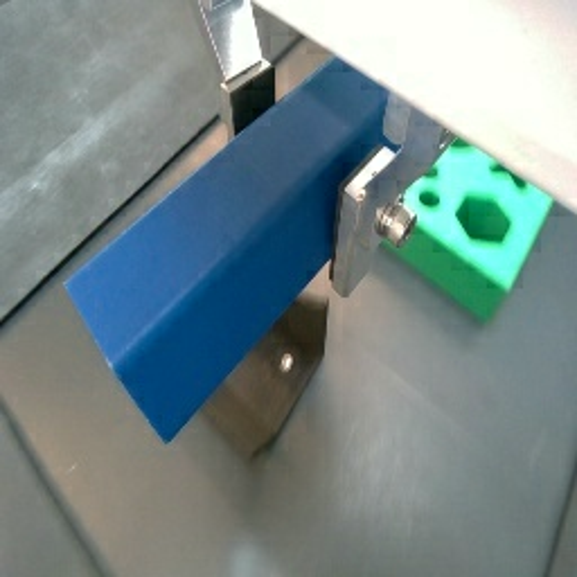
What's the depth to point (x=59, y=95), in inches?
16.1

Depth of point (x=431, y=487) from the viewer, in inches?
11.3

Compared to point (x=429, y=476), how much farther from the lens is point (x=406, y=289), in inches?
3.1

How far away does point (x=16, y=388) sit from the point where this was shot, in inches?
13.6

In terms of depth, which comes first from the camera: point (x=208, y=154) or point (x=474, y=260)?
point (x=474, y=260)

